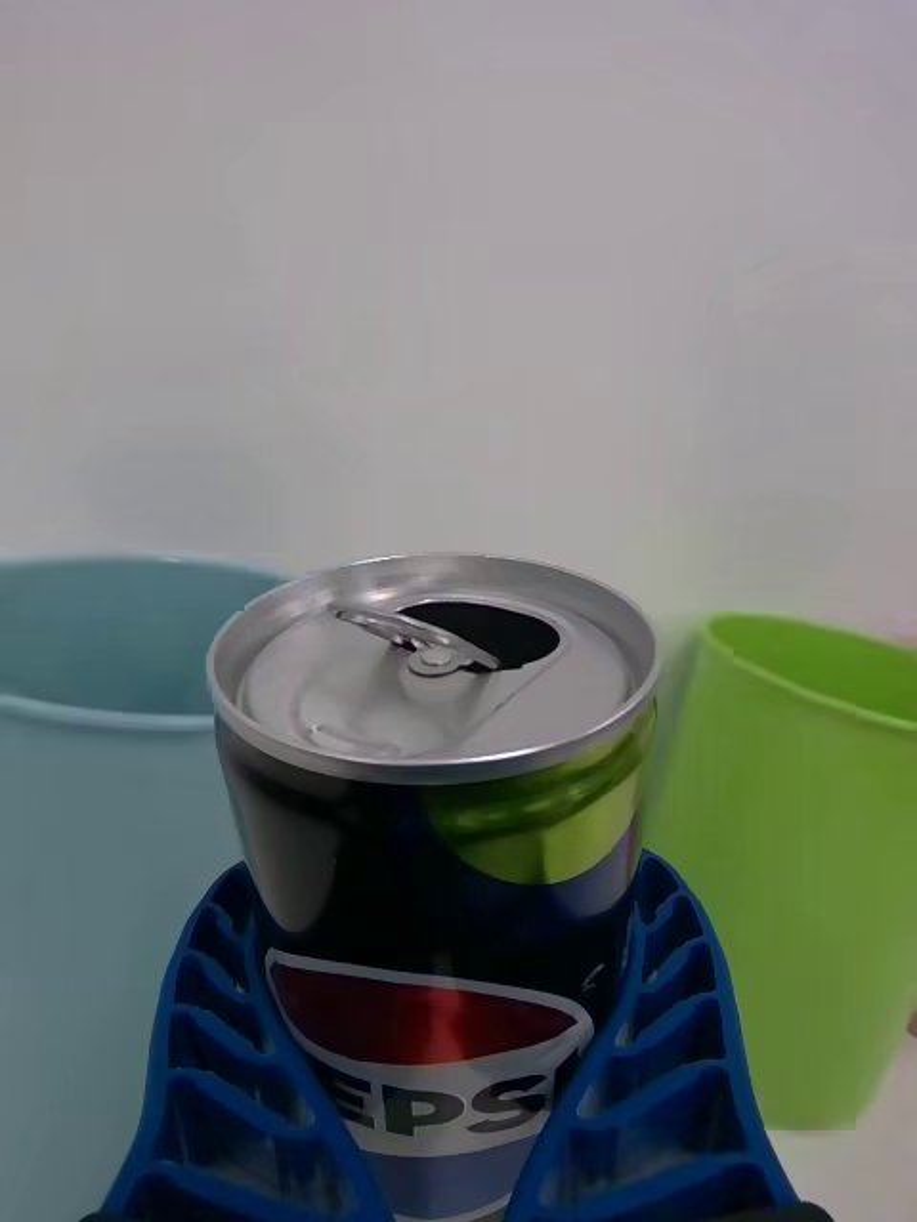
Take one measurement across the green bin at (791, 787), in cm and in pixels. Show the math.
Real size ≈ 26.0 cm
Edges: (781, 619), (781, 1125)
Size in the image = 1125 − 619 = 506 px
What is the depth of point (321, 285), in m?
0.33
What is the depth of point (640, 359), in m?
0.37
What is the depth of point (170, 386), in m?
0.32
